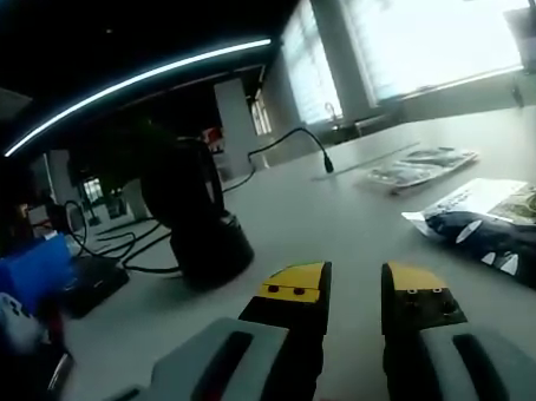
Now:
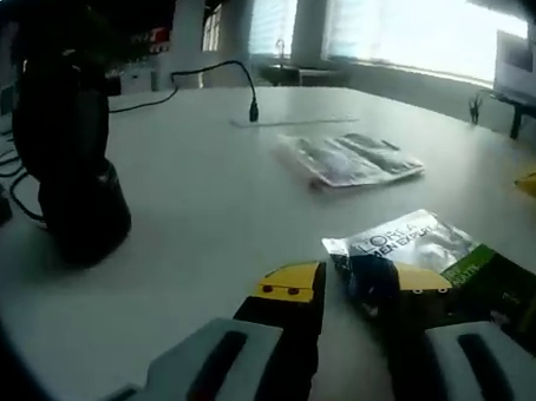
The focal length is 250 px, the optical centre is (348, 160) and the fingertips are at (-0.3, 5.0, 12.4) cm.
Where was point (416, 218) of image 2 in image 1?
[470, 183]
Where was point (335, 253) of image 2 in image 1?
[415, 219]
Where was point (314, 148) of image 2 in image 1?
[386, 171]
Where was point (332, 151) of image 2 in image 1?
[401, 168]
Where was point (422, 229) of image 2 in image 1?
[475, 187]
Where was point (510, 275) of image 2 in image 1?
out of view
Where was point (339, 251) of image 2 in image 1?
[417, 218]
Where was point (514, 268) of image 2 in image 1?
out of view
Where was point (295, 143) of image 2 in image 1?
[370, 172]
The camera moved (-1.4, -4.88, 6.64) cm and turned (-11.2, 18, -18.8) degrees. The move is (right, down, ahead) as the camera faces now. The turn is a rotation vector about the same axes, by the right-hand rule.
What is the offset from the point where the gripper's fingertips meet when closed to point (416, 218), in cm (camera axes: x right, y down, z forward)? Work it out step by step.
Match in image 1: (470, 183)
Lens distortion: noticeable, but triangulation still works here
With the camera's turn undone = (470, 183) rotated by (11.2, -18, 18.8) degrees = (379, 157)
Parallax in y = 157 - 218 = -61 px
Pixels from centre = 157 - 160 = -3 px
Depth = (focal length * move down - pixels from centre * move ahead) / parallax = (250 * (-4.88) - (-3) * 6.64) / (-61) = (-1220 - (-19.92)) / (-61) = -1200.08 / (-61) = 19.7 cm
Right of the camera ~ 5.6 cm
Down from the camera ~ 4.8 cm
From the fingertips = (right, down, depth) - fingertips = (5.6, 4.8, 19.7) - (-0.3, 5.0, 12.4) = (5.9, -0.2, 7.3) cm
Is that point where the fingertips would close? no
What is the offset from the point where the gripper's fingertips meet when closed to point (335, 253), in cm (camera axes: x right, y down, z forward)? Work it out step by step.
Match in image 1: (415, 219)
Lens distortion: small
With the camera's turn undone = (415, 219) rotated by (11.2, -18, 18.8) degrees = (322, 174)
Parallax in y = 174 - 253 = -79 px
Pixels from centre = 174 - 160 = 14 px
Depth = (focal length * move down - pixels from centre * move ahead) / parallax = (250 * (-4.88) - 14 * 6.64) / (-79) = (-1220 - 92.96) / (-79) = -1312.96 / (-79) = 16.6 cm
Right of the camera ~ -0.9 cm
Down from the camera ~ 6.5 cm
From the fingertips = (right, down, depth) - fingertips = (-0.9, 6.5, 16.6) - (-0.3, 5.0, 12.4) = (-0.6, 1.5, 4.2) cm
Is that point where the fingertips would close? no
